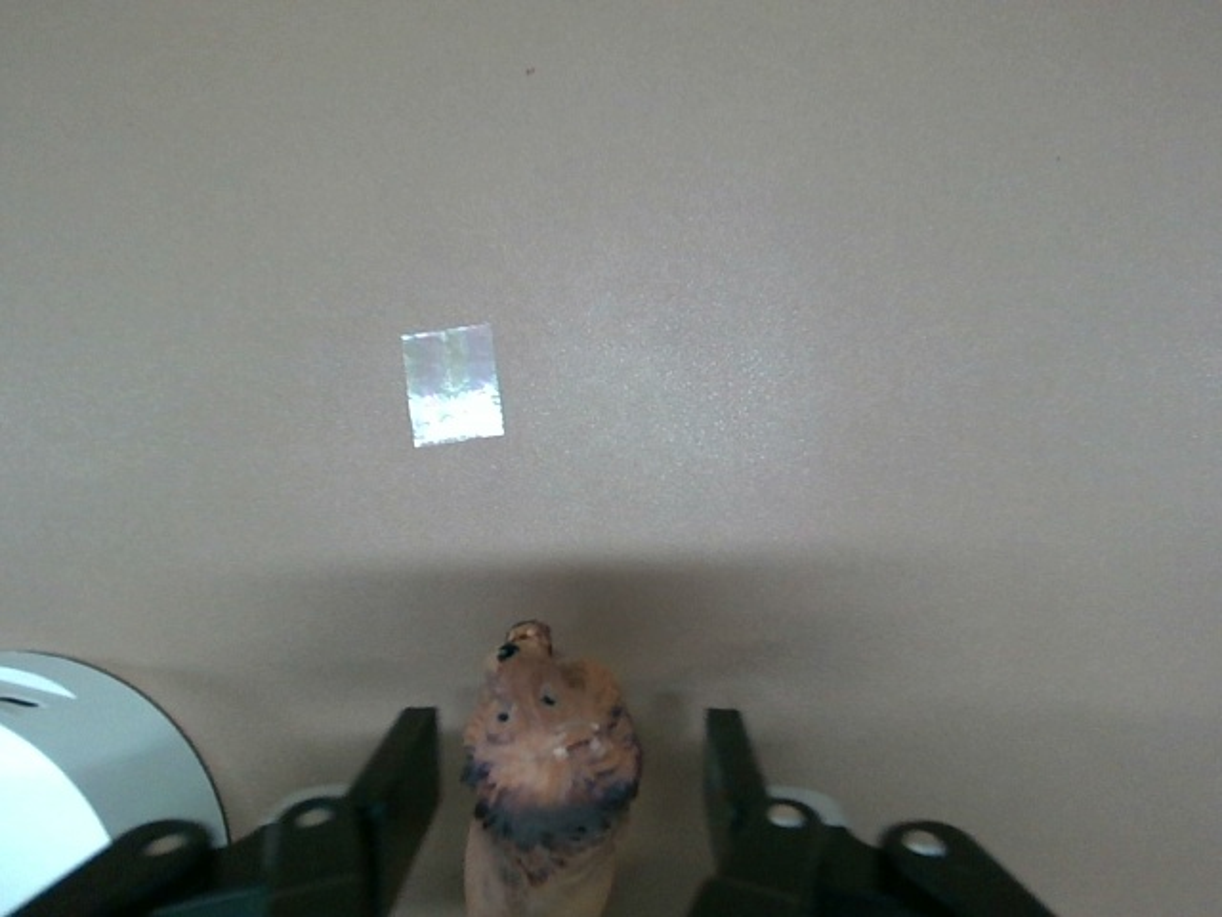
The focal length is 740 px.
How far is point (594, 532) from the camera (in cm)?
19.2
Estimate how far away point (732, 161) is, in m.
0.195
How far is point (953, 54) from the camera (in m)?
0.196
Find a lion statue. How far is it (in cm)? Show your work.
Pixel: (550, 755)
Edges: (464, 768), (640, 768)
Size in the image = 640 - 464 = 176 px
Physical size ≈ 3.0 cm
Distance = focal length · physical size / size in the image = 740 · 3.0 / 176 = 12.6 cm
